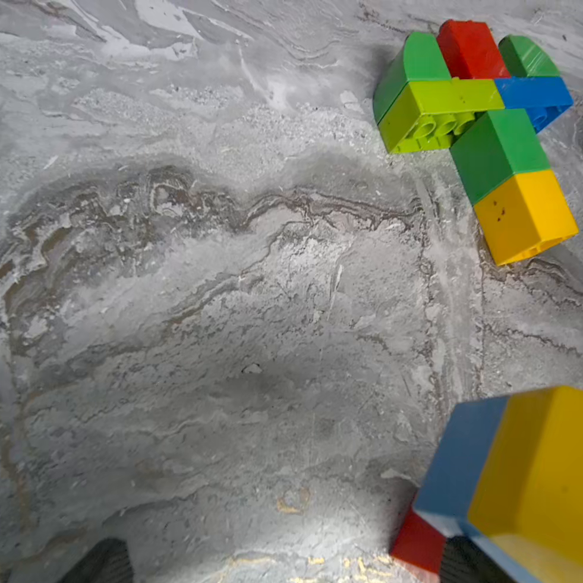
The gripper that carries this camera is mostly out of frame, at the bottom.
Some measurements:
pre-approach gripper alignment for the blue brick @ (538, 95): Right 6.0 inches, then up 4.0 inches
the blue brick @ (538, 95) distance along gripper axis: 8.6 inches
